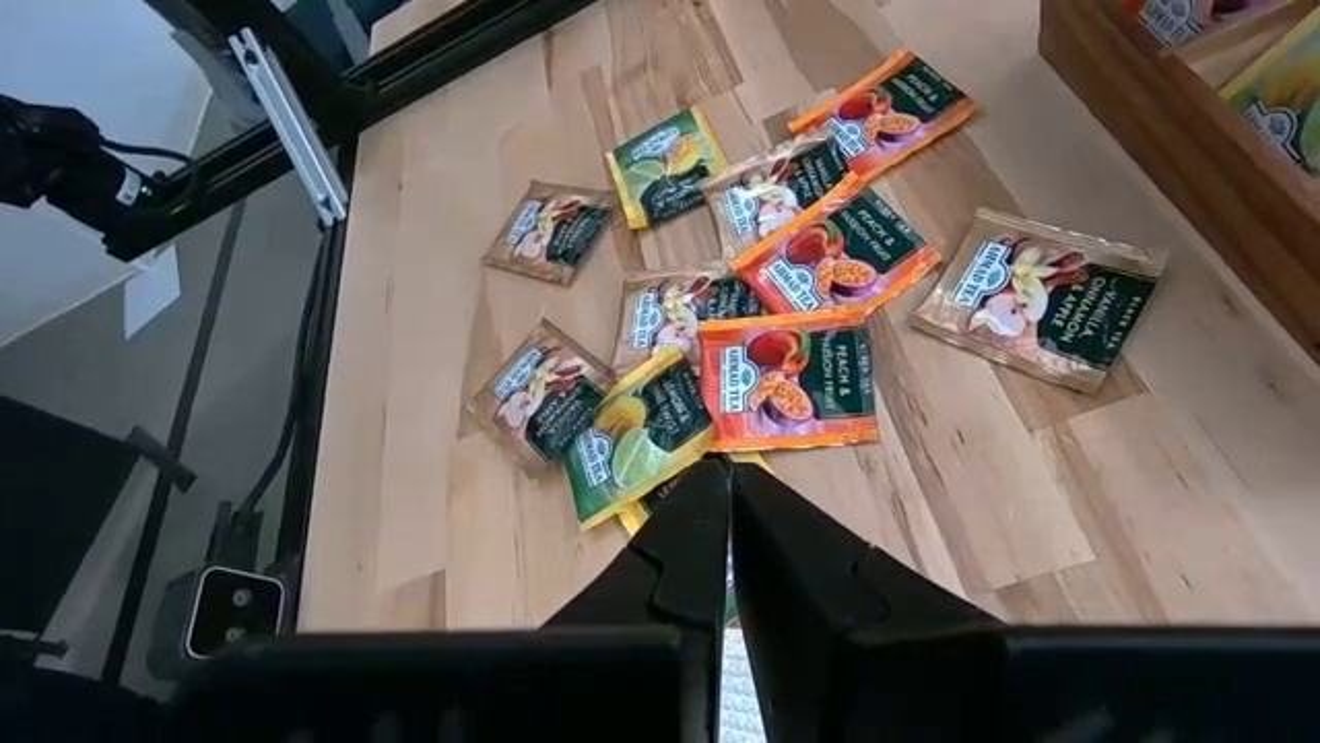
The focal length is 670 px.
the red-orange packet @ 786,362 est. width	8cm
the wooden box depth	23cm
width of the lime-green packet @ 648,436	7cm
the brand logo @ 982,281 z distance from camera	28cm
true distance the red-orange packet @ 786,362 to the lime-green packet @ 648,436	7cm
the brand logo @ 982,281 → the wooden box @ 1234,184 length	9cm
